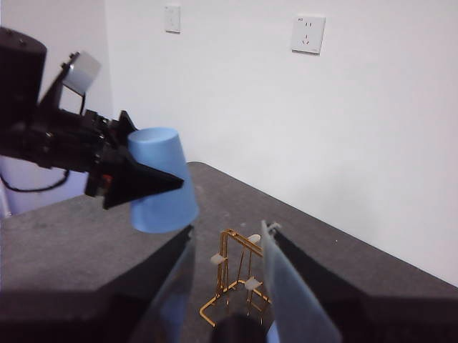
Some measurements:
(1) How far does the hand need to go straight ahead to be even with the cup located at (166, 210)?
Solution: 8.0 inches
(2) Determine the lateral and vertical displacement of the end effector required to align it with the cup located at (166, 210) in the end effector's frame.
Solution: 3.0 inches to the left, 3.9 inches down
